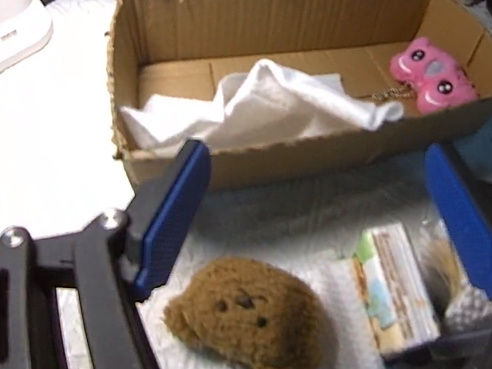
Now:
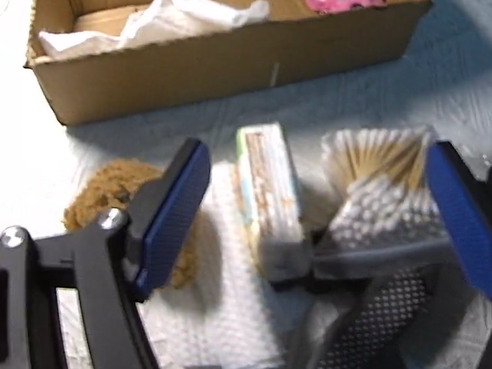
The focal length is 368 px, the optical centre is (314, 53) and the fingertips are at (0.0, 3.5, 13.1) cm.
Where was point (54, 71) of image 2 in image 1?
[153, 166]
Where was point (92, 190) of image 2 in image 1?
[206, 293]
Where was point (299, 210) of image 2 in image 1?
[431, 310]
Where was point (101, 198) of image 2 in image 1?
[218, 303]
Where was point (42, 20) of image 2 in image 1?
[119, 86]
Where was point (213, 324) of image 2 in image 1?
out of view
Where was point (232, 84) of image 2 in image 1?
[328, 164]
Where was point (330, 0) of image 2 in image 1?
[417, 72]
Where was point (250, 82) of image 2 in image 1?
[346, 162]
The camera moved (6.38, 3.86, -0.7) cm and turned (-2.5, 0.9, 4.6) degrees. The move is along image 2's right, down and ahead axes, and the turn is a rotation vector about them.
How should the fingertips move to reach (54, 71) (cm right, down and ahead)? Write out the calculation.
In image 1: (153, 166)
Lens distortion: too large to triangulate
Estimated depth ≈ 15.3 cm
Right of the camera ≈ -13.2 cm
Down from the camera ≈ 0.9 cm
From the fingertips = (right, down, depth) − fingertips = (-13.2, 0.9, 15.3) − (0.0, 3.5, 13.1) = (-13.2, -2.6, 2.2) cm
Between the fingers? no
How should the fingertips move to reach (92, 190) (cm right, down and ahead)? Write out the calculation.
In image 1: (206, 293)
Lens distortion: too large to triangulate
Estimated depth ≈ 14.3 cm
Right of the camera ≈ -10.5 cm
Down from the camera ≈ 6.5 cm
From the fingertips = (right, down, depth) − fingertips = (-10.5, 6.5, 14.3) − (0.0, 3.5, 13.1) = (-10.5, 3.0, 1.2) cm
Between the fingers? no
